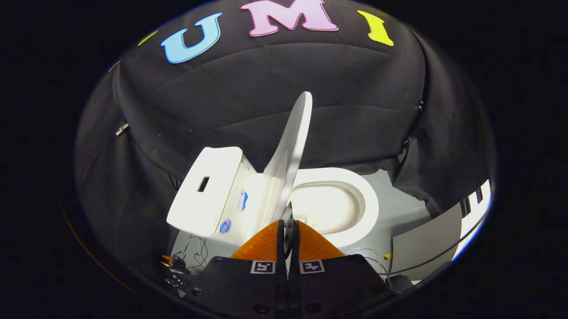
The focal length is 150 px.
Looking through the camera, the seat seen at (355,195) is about 537 mm away.
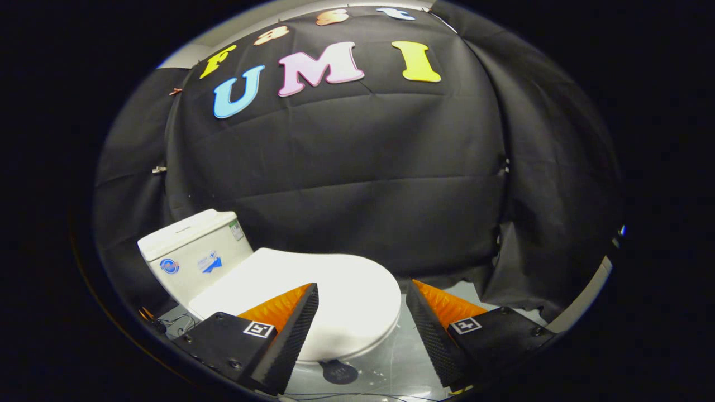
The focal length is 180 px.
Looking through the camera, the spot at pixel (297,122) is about 598 mm away.
